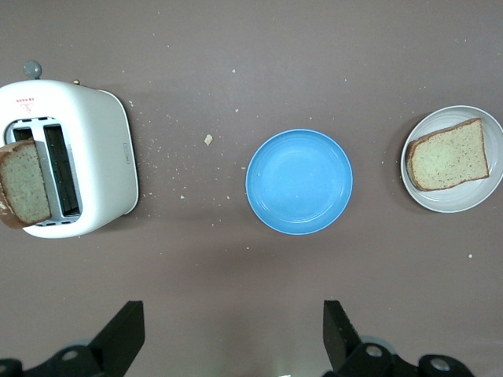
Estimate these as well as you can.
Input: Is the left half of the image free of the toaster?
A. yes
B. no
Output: B
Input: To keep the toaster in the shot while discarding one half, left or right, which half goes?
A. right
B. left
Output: A
